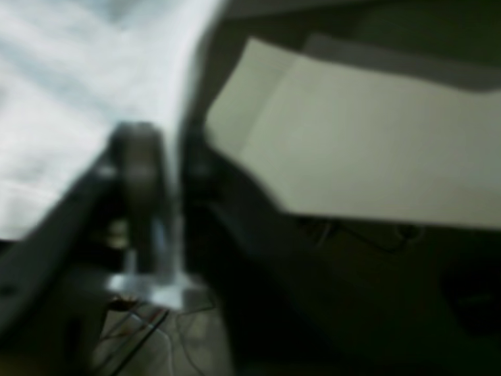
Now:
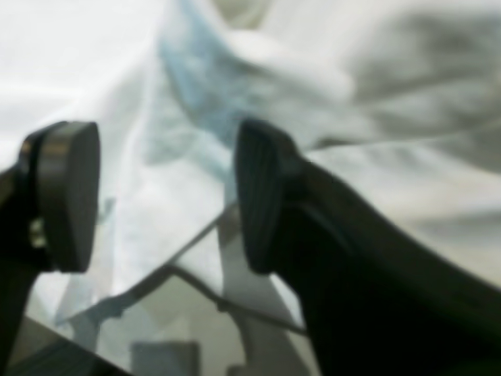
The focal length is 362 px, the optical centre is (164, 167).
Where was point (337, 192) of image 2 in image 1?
on the gripper
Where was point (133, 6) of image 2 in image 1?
out of view
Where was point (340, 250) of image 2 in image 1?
on the gripper
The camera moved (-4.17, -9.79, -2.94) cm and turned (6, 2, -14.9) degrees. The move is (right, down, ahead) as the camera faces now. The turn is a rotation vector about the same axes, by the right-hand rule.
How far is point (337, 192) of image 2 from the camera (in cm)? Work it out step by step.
Match in image 1: it moves with the camera, so can't triangulate
Estimated depth ≈ 7.7 cm
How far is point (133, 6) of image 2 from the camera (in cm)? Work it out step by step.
Match in image 1: out of view, so can't triangulate
Estimated depth ≈ 19.6 cm
